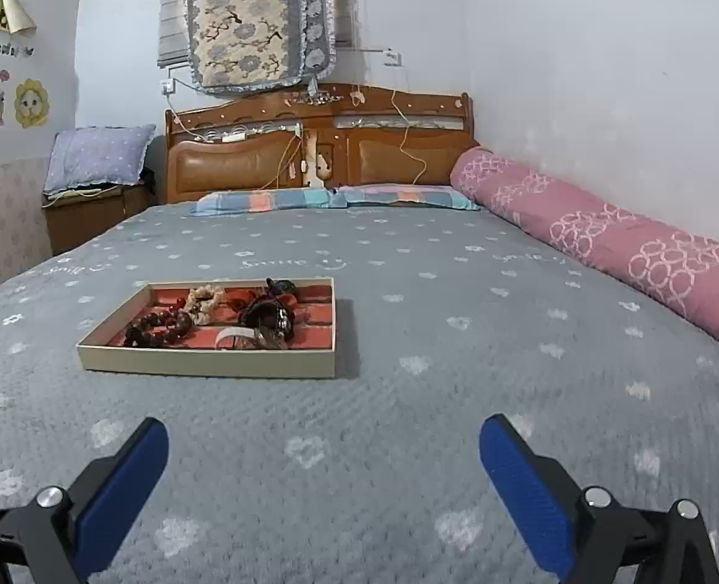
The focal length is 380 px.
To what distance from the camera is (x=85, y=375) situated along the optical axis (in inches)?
14.82

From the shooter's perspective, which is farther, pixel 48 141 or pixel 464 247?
pixel 48 141

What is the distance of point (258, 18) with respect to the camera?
171.6cm

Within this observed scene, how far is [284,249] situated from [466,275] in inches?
18.44

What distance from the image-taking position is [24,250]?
1.45 m

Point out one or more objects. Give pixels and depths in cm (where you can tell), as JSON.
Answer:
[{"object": "white band", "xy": [235, 338]}, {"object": "pale bead bracelet", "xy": [206, 297]}, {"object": "shallow cream tray", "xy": [204, 363], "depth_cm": 39.3}, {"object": "dark wooden bead bracelet", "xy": [158, 326]}]

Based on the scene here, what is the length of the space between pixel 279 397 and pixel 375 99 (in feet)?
6.67

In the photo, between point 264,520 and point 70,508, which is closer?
point 70,508

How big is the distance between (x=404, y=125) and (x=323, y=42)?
2.185ft

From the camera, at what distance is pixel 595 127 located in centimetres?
104.1

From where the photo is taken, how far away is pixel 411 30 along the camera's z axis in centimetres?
188.5

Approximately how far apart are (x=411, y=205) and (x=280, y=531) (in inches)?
62.56

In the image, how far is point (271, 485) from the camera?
26.4cm

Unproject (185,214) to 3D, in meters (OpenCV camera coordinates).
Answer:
(-0.771, -0.359, 1.550)

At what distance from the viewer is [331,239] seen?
1079mm

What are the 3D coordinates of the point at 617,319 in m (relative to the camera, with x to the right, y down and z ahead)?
(0.452, 0.041, 0.548)

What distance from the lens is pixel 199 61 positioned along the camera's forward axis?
1.74m

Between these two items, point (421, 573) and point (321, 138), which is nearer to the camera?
point (421, 573)
